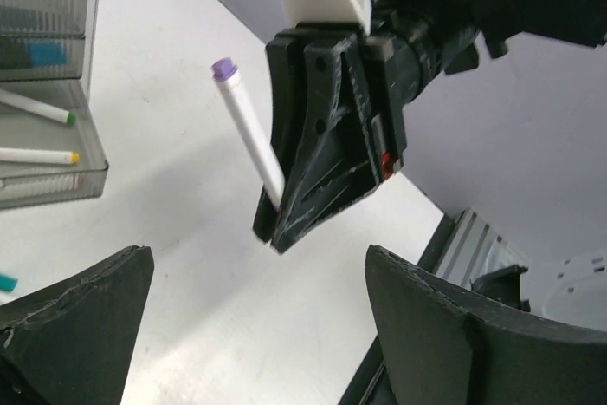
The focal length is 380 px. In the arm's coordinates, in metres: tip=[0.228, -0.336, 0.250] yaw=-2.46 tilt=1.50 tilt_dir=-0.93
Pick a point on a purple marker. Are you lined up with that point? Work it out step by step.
Purple marker: at (229, 79)
Going straight down, the gripper lands at: (141, 371)
Offset right in the image ≈ -0.020 m (as if seen from straight overhead; perspective puts the point's pixel right of the landing spot)
Offset up in the image ≈ 0.090 m
Image right, in the arm's axes = (cos(yaw), sin(yaw)) = (cos(-2.46), sin(-2.46)) = (-0.777, -0.630)
Image up, in the arm's axes = (-sin(yaw), cos(yaw)) = (0.630, -0.777)
Move = offset right × image right + offset up × image up = -0.020 × (-0.777, -0.630) + 0.090 × (0.630, -0.777) = (0.072, -0.057) m
Goal = tip + move = (0.228, -0.336) + (0.072, -0.057) = (0.300, -0.393) m
Length of the move = √(0.072² + (-0.057)²) = 0.092 m
Lined up (within 0.02 m)? 0.092 ≥ 0.02, so no
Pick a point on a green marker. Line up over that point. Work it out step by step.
Green marker: at (22, 102)
Going straight down, the gripper lands at: (141, 371)
Offset right in the image ≈ -0.174 m
Offset up in the image ≈ 0.246 m
Image right, in the arm's axes = (cos(yaw), sin(yaw)) = (cos(-2.46), sin(-2.46)) = (-0.777, -0.630)
Image up, in the arm's axes = (-sin(yaw), cos(yaw)) = (0.630, -0.777)
Move = offset right × image right + offset up × image up = -0.174 × (-0.777, -0.630) + 0.246 × (0.630, -0.777) = (0.290, -0.082) m
Goal = tip + move = (0.228, -0.336) + (0.290, -0.082) = (0.518, -0.418) m
Length of the move = √(0.290² + (-0.082)²) = 0.301 m
Already lined up (within 0.02 m)? 0.301 ≥ 0.02, so no
